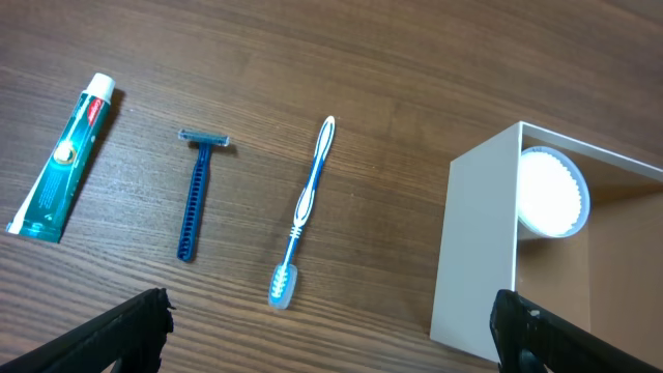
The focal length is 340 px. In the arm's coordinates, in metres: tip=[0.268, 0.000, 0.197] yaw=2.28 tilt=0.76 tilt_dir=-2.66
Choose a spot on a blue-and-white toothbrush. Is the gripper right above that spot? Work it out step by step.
Blue-and-white toothbrush: pixel (284, 278)
Going straight down, the gripper lands at: (280, 291)
Error right in the image: about 0.003 m
Error up in the image: about 0.011 m
Image right, in the arm's axes = (cos(yaw), sin(yaw)) = (cos(2.28), sin(2.28)) = (-0.651, 0.759)
Image up, in the arm's axes = (-sin(yaw), cos(yaw)) = (-0.759, -0.651)
Move = error right * image right + error up * image up = 0.003 * (-0.651, 0.759) + 0.011 * (-0.759, -0.651) = (-0.010, -0.005) m
Target = tip + move = (0.268, 0.000) + (-0.010, -0.005) = (0.258, -0.005) m
Length of the move = sqrt((-0.010)^2 + (-0.005)^2) = 0.011 m
Lined up (within 0.02 m)? 0.011 < 0.02, so yes
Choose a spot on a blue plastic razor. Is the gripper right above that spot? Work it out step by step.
Blue plastic razor: pixel (208, 140)
Going straight down, the gripper lands at: (280, 291)
Error right in the image: about -0.070 m
Error up in the image: about 0.127 m
Image right, in the arm's axes = (cos(yaw), sin(yaw)) = (cos(2.28), sin(2.28)) = (-0.651, 0.759)
Image up, in the arm's axes = (-sin(yaw), cos(yaw)) = (-0.759, -0.651)
Move = error right * image right + error up * image up = -0.070 * (-0.651, 0.759) + 0.127 * (-0.759, -0.651) = (-0.051, -0.136) m
Target = tip + move = (0.268, 0.000) + (-0.051, -0.136) = (0.217, -0.136) m
Length of the move = sqrt((-0.051)^2 + (-0.136)^2) = 0.145 m
Lined up (within 0.02 m)? 0.145 >= 0.02, so no
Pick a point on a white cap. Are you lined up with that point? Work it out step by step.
White cap: pixel (102, 83)
Going straight down, the gripper lands at: (280, 291)
Error right in the image: about -0.162 m
Error up in the image: about 0.169 m
Image right, in the arm's axes = (cos(yaw), sin(yaw)) = (cos(2.28), sin(2.28)) = (-0.651, 0.759)
Image up, in the arm's axes = (-sin(yaw), cos(yaw)) = (-0.759, -0.651)
Move = error right * image right + error up * image up = -0.162 * (-0.651, 0.759) + 0.169 * (-0.759, -0.651) = (-0.023, -0.233) m
Target = tip + move = (0.268, 0.000) + (-0.023, -0.233) = (0.245, -0.233) m
Length of the move = sqrt((-0.023)^2 + (-0.233)^2) = 0.234 m
Lined up (within 0.02 m)? 0.234 >= 0.02, so no
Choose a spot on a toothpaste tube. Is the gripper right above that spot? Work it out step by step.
Toothpaste tube: pixel (37, 222)
Going straight down, the gripper lands at: (280, 291)
Error right in the image: about -0.191 m
Error up in the image: about 0.049 m
Image right, in the arm's axes = (cos(yaw), sin(yaw)) = (cos(2.28), sin(2.28)) = (-0.651, 0.759)
Image up, in the arm's axes = (-sin(yaw), cos(yaw)) = (-0.759, -0.651)
Move = error right * image right + error up * image up = -0.191 * (-0.651, 0.759) + 0.049 * (-0.759, -0.651) = (0.087, -0.177) m
Target = tip + move = (0.268, 0.000) + (0.087, -0.177) = (0.355, -0.177) m
Length of the move = sqrt(0.087^2 + (-0.177)^2) = 0.197 m
Lined up (within 0.02 m)? 0.197 >= 0.02, so no
